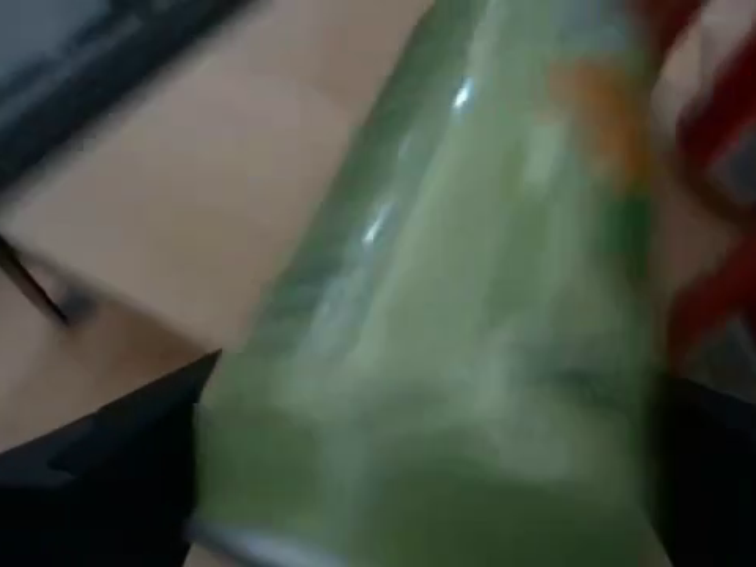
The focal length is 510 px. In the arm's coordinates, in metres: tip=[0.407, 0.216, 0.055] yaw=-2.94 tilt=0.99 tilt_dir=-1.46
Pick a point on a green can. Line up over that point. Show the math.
Green can: pixel (468, 300)
Spot straight below the gripper: (423, 377)
Gap right in the image ≈ 0.000 m
Gap up in the image ≈ -0.003 m
Image right, in the arm's axes = (cos(yaw), sin(yaw)) = (cos(-2.94), sin(-2.94)) = (-0.980, -0.200)
Image up, in the arm's axes = (-sin(yaw), cos(yaw)) = (0.200, -0.980)
Move = gap right × image right + gap up × image up = 0.000 × (-0.980, -0.200) + (-0.003) × (0.200, -0.980) = (-0.001, 0.003) m
Target = tip + move = (0.407, 0.216) + (-0.001, 0.003) = (0.406, 0.219) m
Length of the move = √((-0.001)² + 0.003²) = 0.003 m
Already lined up (within 0.02 m)? 0.003 < 0.02, so yes
